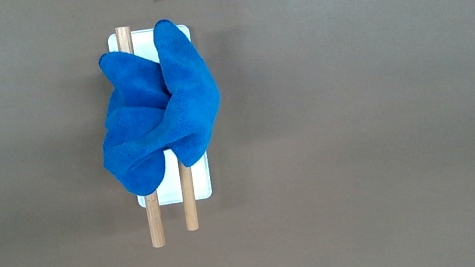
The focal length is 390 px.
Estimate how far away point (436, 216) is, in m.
0.606
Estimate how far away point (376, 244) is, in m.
0.610
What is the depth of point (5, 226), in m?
0.551
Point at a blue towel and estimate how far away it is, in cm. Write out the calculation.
Location: (158, 108)
Endpoints: (117, 52), (185, 165)
Size in the image = √((185 − 117)² + (165 − 52)²) = 132 px
Physical size ≈ 12.7 cm
Depth = focal length × physical size / size in the image = 390 × 12.7 / 132 = 37.5 cm
